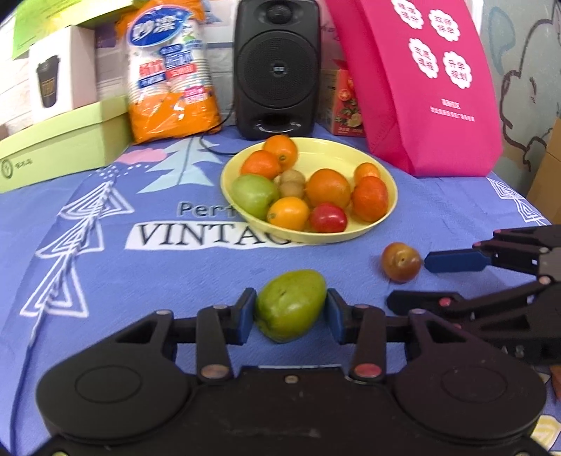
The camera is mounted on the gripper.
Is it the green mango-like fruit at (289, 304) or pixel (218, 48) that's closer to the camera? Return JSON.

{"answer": "green mango-like fruit at (289, 304)"}

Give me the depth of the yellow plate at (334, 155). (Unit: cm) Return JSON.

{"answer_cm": 35}

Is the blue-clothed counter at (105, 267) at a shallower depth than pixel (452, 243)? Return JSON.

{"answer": true}

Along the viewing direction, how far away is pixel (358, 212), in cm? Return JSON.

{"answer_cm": 24}

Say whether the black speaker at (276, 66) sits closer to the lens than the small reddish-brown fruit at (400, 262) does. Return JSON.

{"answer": false}

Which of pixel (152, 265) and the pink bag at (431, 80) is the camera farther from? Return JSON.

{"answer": "pink bag at (431, 80)"}

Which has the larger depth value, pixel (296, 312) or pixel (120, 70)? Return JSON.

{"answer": "pixel (120, 70)"}

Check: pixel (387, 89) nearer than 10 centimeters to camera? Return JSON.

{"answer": false}

